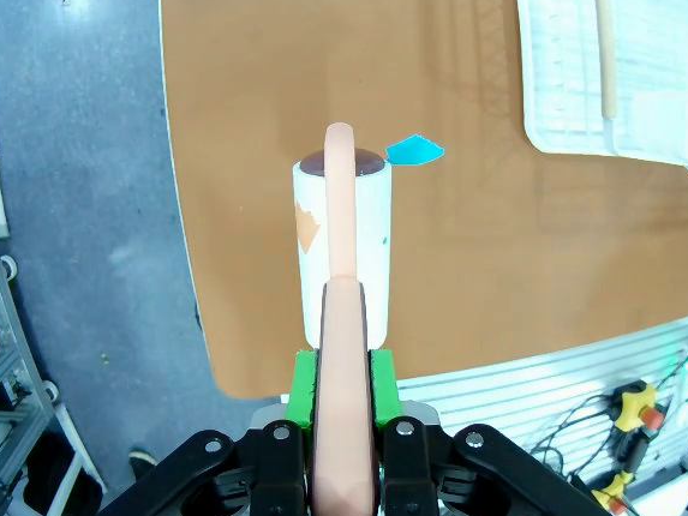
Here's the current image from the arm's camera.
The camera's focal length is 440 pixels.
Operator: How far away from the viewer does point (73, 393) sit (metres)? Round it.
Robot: 1.36
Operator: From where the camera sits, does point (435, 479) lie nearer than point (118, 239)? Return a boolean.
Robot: True
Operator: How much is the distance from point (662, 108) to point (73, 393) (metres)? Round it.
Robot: 1.80
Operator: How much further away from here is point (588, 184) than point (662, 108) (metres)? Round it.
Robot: 0.14
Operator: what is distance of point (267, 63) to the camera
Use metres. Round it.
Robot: 0.39
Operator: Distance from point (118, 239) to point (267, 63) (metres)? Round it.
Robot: 1.05
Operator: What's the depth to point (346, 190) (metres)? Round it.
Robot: 0.16
